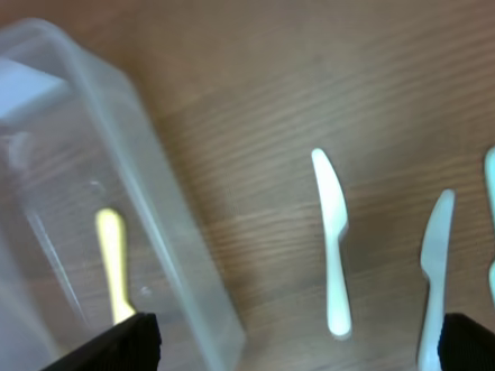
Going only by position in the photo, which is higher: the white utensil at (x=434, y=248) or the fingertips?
the white utensil at (x=434, y=248)
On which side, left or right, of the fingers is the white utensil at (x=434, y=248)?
right
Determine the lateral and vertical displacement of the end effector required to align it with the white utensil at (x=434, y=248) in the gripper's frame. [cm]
12.7 centimetres to the right, 10.5 centimetres down
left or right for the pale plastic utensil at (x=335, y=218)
right
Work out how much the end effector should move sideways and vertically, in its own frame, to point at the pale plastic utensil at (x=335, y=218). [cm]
3.7 centimetres to the right, 8.4 centimetres down
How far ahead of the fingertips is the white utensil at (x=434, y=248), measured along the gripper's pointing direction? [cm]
around 21.0 centimetres
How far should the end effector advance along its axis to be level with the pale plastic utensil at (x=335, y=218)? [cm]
around 22.9 centimetres
